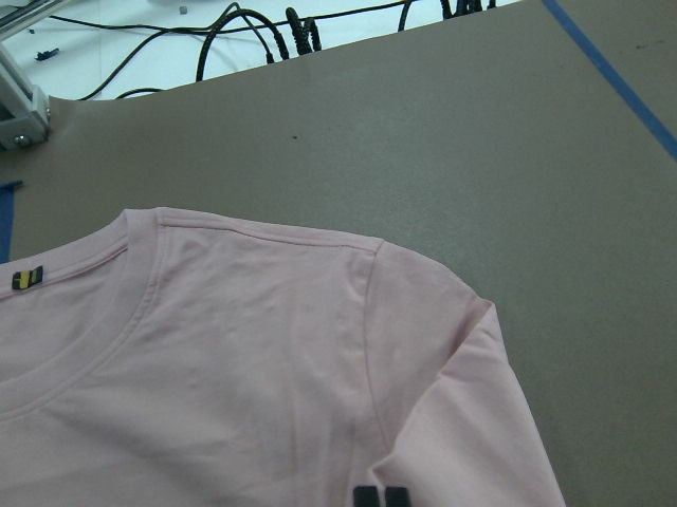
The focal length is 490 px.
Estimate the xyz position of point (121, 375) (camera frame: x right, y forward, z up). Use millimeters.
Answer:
(-109, 244, -62)

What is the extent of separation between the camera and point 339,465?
0.704 ft

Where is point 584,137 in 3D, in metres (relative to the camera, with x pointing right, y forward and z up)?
(0.152, 0.303, 0.071)

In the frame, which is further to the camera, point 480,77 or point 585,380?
point 480,77

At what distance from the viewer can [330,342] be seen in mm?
244

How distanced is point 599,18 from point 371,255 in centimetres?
26.6

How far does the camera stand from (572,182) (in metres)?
0.286

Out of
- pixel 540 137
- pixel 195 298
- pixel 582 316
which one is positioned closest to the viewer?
pixel 582 316

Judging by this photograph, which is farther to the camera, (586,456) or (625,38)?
(625,38)

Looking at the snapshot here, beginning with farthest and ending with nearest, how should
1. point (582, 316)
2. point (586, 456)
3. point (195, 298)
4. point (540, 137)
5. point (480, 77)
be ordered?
point (480, 77), point (540, 137), point (195, 298), point (582, 316), point (586, 456)

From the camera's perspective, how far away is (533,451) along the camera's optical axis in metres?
0.193

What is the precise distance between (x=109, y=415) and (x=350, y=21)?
0.462 meters

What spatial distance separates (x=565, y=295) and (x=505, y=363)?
0.060 metres

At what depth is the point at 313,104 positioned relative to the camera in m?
0.336

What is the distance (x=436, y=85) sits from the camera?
33.7cm

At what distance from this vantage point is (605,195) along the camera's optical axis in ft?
0.916

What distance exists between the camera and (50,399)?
0.786ft

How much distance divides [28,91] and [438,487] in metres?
0.332

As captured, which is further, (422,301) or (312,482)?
(422,301)

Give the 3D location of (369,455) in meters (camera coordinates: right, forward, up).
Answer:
(0.013, 0.216, -0.090)

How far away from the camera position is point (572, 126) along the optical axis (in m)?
0.308

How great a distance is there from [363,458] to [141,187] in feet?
0.692

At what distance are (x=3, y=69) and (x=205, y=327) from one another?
19.9 centimetres
